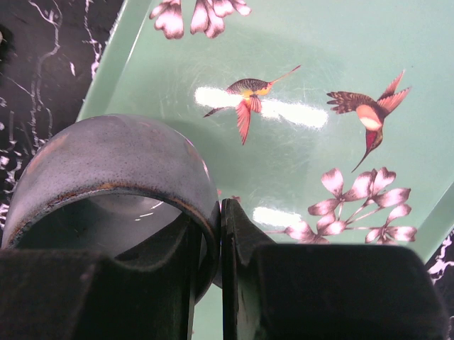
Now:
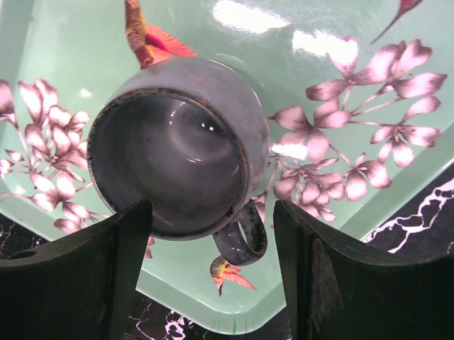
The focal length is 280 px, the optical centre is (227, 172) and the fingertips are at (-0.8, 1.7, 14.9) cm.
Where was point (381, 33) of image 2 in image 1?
[357, 165]
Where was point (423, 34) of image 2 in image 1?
[387, 163]
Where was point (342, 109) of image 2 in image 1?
[338, 220]
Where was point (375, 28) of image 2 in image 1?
[352, 162]
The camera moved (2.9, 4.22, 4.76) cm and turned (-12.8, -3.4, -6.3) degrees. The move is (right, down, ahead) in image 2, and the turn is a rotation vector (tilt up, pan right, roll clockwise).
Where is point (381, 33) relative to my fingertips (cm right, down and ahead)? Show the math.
In image 1: (357, 165)
Lens distortion: small
With the camera's turn undone = (357, 165) rotated by (12.8, 3.4, 6.3) degrees = (385, 116)
Disparity in y = 116 − 33 = 83 px
Pixels from centre = 116 − 172 = -56 px
Depth = (focal length × move down − pixels from centre × move ahead) / disparity = (280 × 4.22 − (-56) × 4.76) / 83 = (1181.6 − (-266.56)) / 83 = 1448.16 / 83 = 17.4 cm
Right of the camera = (x − centre x) × depth / focal length = (381 − 227) × 17.4 / 280 = 9.6 cm
Down from the camera = (y − centre y) × depth / focal length = (33 − 172) × 17.4 / 280 = -8.6 cm
From the fingertips = (right, down, depth) − fingertips = (9.6, -8.6, 17.4) − (-0.8, 1.7, 14.9) = (10.4, -10.3, 2.5) cm
Is that point where the fingertips would close? no
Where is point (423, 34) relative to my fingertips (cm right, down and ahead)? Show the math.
In image 1: (387, 163)
Lens distortion: small
With the camera's turn undone = (387, 163) rotated by (12.8, 3.4, 6.3) degrees = (418, 117)
Disparity in y = 117 − 34 = 83 px
Pixels from centre = 117 − 172 = -55 px
Depth = (focal length × move down − pixels from centre × move ahead) / disparity = (280 × 4.22 − (-55) × 4.76) / 83 = (1181.6 − (-261.8)) / 83 = 1443.4 / 83 = 17.4 cm
Right of the camera ≈ 12.4 cm
Down from the camera ≈ -8.8 cm
From the fingertips = (right, down, depth) − fingertips = (12.4, -8.8, 17.4) − (-0.8, 1.7, 14.9) = (13.2, -10.5, 2.5) cm
Is that point where the fingertips would close? no
